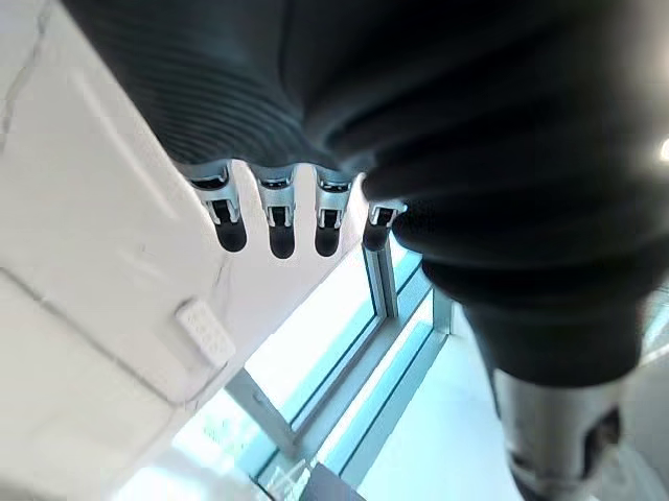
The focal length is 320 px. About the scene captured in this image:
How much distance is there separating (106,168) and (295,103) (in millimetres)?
677

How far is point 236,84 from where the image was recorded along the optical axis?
0.066 m

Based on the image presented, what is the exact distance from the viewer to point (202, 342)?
72.4 cm

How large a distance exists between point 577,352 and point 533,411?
0.028 meters

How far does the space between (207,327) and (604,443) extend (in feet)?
2.453

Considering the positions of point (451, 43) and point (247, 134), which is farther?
point (247, 134)

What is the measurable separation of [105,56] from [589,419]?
140 mm

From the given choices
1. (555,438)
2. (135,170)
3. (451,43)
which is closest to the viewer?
(451,43)

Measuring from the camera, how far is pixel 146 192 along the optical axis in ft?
2.086

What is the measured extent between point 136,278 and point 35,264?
148 millimetres

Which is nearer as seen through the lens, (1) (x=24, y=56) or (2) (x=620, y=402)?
(2) (x=620, y=402)

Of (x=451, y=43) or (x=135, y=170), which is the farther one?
(x=135, y=170)

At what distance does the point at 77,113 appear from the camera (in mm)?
529

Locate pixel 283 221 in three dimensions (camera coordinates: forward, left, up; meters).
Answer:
(0.191, 0.036, 0.022)

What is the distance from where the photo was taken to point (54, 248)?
21.21 inches

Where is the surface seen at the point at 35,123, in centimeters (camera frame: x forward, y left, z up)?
(49.3, 47.9, 20.7)

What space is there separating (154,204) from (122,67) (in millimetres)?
669

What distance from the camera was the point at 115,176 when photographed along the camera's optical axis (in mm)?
596

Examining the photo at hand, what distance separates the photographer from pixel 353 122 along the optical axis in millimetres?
61

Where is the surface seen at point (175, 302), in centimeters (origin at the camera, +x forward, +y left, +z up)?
(67.7, 35.7, -9.3)

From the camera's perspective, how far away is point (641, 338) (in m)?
0.067

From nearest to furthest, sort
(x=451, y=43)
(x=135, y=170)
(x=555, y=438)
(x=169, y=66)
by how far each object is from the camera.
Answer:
(x=451, y=43)
(x=169, y=66)
(x=555, y=438)
(x=135, y=170)

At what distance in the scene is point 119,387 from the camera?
544 mm
